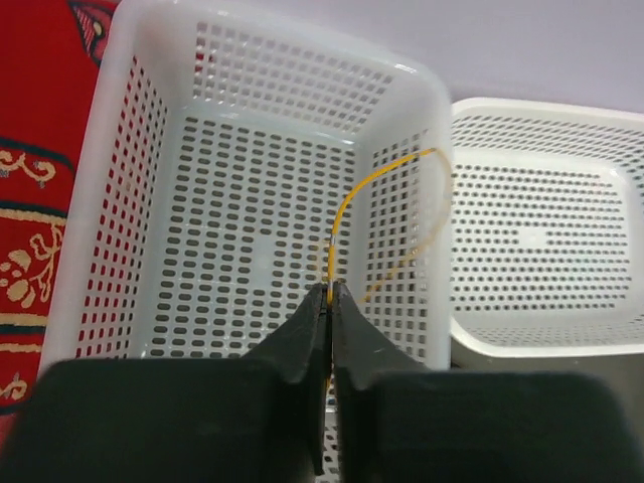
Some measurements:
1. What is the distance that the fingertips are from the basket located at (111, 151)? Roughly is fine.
Estimated at 19 cm.
